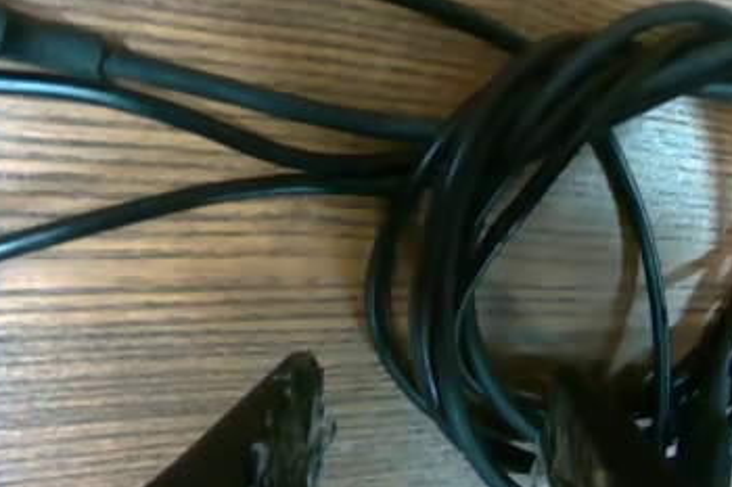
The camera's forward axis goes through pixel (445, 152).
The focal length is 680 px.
What would the camera-frame (x right, y down, z forward) coordinates of the coil be, in millimeters, if you shifted the origin to the gripper's fingertips?
Answer:
47, -29, 54
